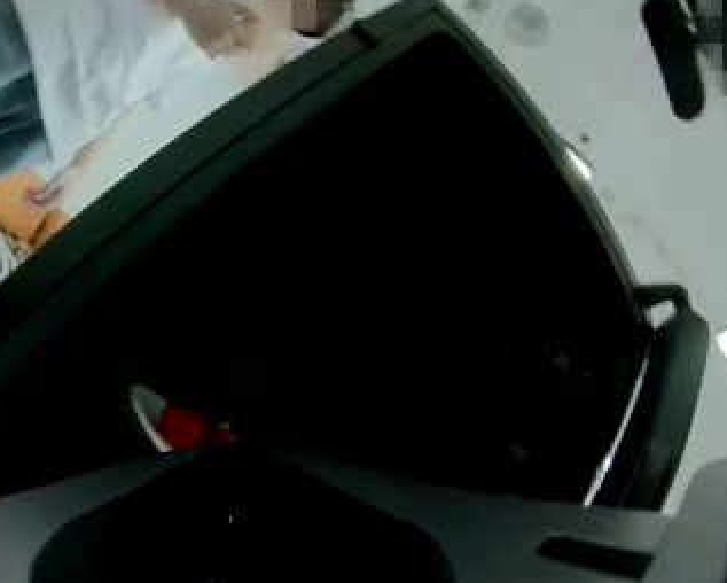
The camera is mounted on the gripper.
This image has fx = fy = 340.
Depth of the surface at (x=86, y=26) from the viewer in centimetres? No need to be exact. 29 cm.
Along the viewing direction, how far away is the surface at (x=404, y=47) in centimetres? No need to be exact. 20 cm.
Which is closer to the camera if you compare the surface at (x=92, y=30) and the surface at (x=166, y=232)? The surface at (x=166, y=232).
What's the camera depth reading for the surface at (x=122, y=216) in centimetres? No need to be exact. 11 cm.
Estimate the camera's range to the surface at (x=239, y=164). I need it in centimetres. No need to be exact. 14 cm.
